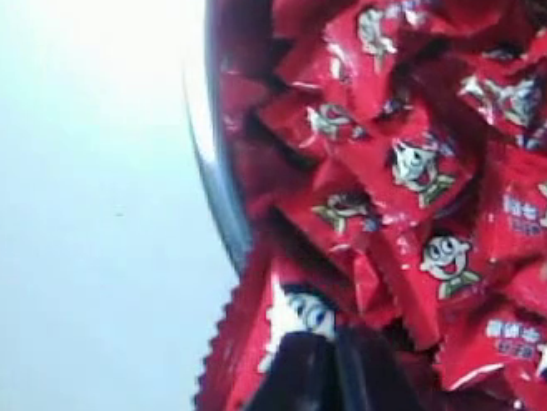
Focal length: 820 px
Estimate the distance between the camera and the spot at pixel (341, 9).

20.8 cm

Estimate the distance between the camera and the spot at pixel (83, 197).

27.5 cm

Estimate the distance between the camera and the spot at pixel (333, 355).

10.6 cm

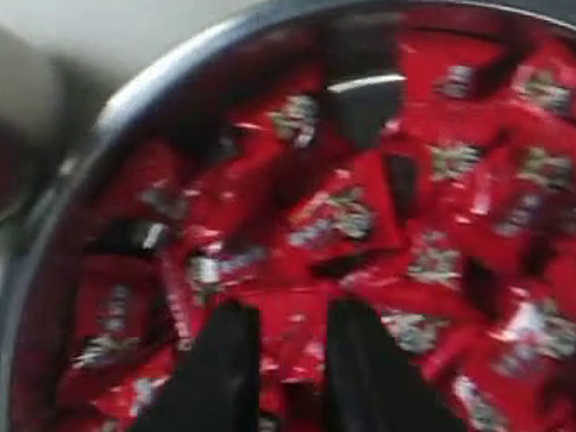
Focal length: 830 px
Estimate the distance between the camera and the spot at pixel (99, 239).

25.0 cm

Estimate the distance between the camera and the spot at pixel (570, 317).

21.4 cm

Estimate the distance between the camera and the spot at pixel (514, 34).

21.4 cm

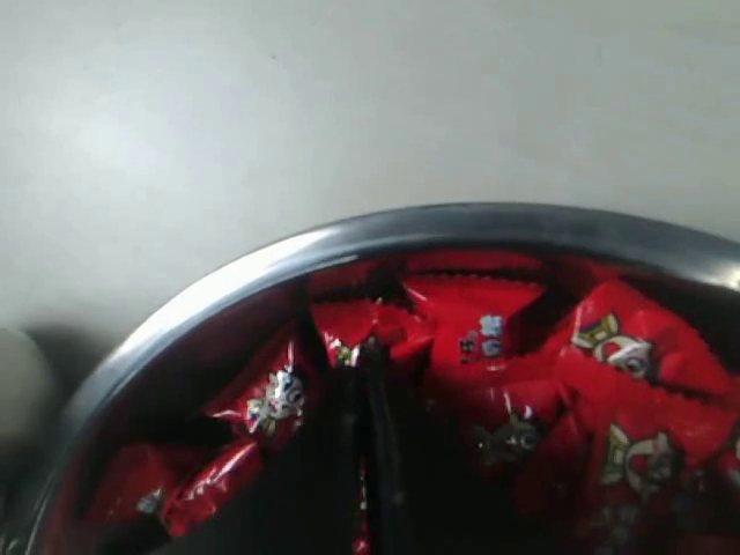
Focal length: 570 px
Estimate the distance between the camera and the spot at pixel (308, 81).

14.9 cm

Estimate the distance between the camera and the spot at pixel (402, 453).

8.2 cm

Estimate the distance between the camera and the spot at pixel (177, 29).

16.0 cm

